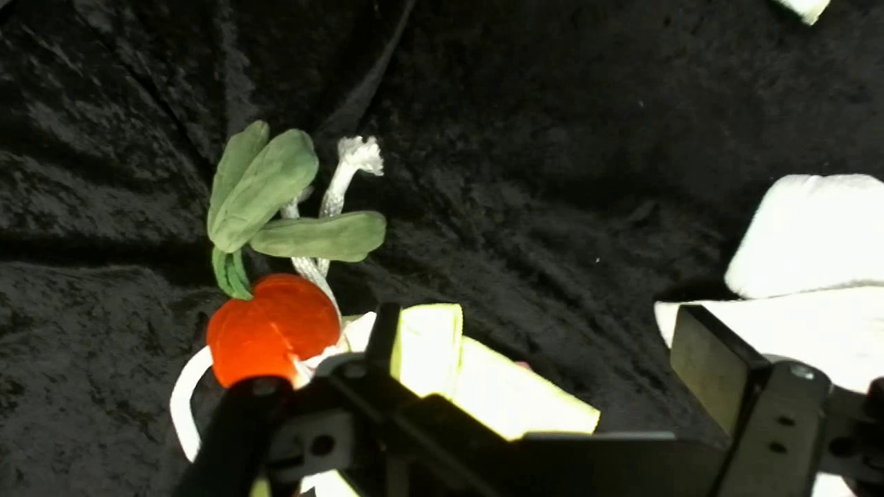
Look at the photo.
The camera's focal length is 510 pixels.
Prompt: To tow the red-orange plush ball further from the centre of the photo, which side of it should the rope be tied to, right or left? Answer in JSON.
Response: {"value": "left"}

Prompt: If the image is split into two equal columns numbered 0 and 1 from the right, which holds the red-orange plush ball, column 0 or column 1? Answer in JSON.
Response: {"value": "column 1"}

